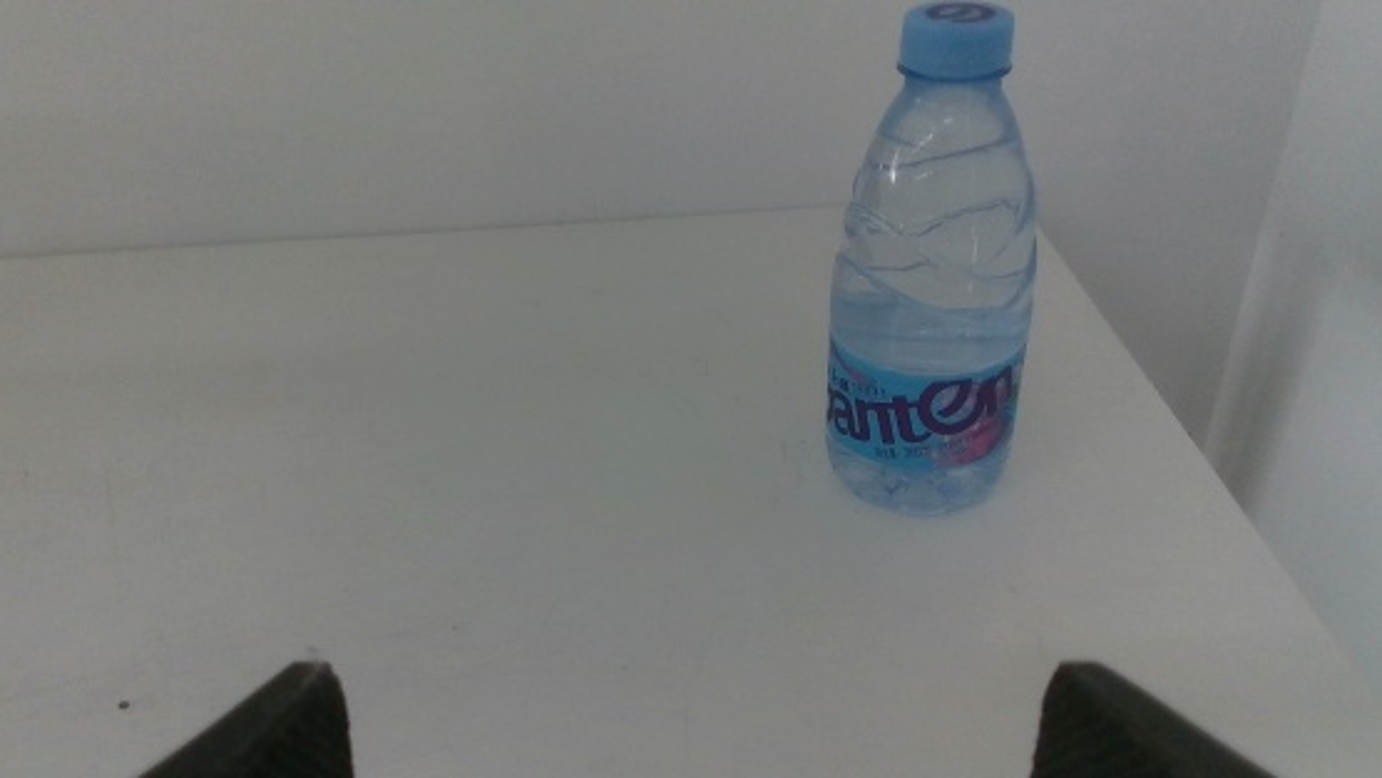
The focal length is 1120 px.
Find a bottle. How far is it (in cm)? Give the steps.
Location: (933, 287)
Edge pixels: (841, 248), (1031, 266)
Size in the image = √((1031 − 841)² + (266 − 248)²) = 191 px
Real size ≈ 6.1 cm
Depth = focal length × real size ÷ size in the image = 1120 × 6.1 ÷ 191 = 35.8 cm
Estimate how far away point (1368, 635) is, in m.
0.573
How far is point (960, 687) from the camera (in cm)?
33.8
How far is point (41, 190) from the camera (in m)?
0.623
